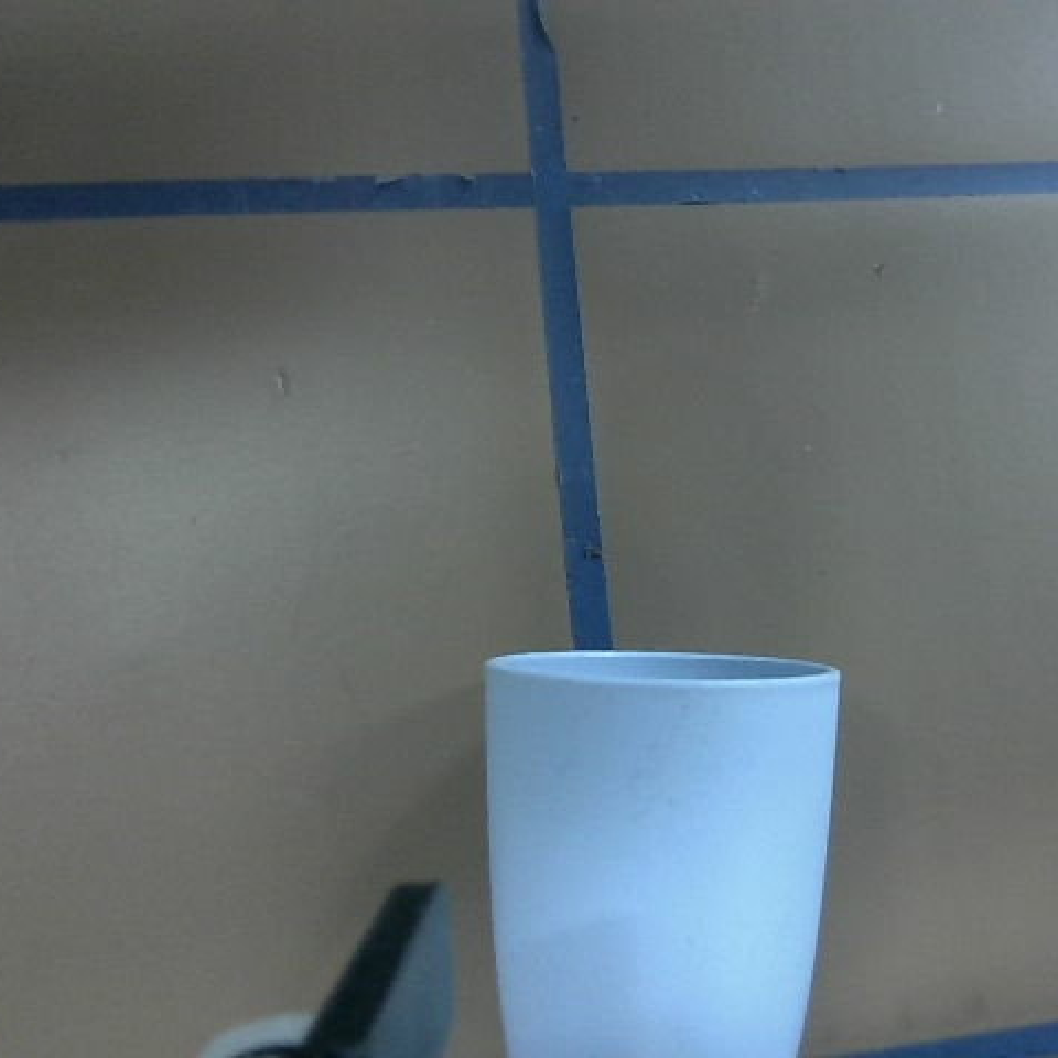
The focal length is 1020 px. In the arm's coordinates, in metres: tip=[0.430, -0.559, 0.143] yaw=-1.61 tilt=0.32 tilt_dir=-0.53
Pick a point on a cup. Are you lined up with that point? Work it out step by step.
Cup: pixel (660, 783)
Spot straight below the gripper: (692, 852)
Error right in the picture: about -0.007 m
Error up in the picture: about 0.015 m
Picture right, in the arm's axes = (cos(yaw), sin(yaw)) = (cos(-1.61), sin(-1.61)) = (-0.039, -0.999)
Picture up, in the arm's axes = (-sin(yaw), cos(yaw)) = (0.999, -0.039)
Move = error right * picture right + error up * picture up = -0.007 * (-0.039, -0.999) + 0.015 * (0.999, -0.039) = (0.015, 0.006) m
Goal = tip + move = (0.430, -0.559) + (0.015, 0.006) = (0.445, -0.553) m
Distance to move = sqrt(0.015^2 + 0.006^2) = 0.016 m
Lined up (within 0.02 m)? 0.016 < 0.02, so yes
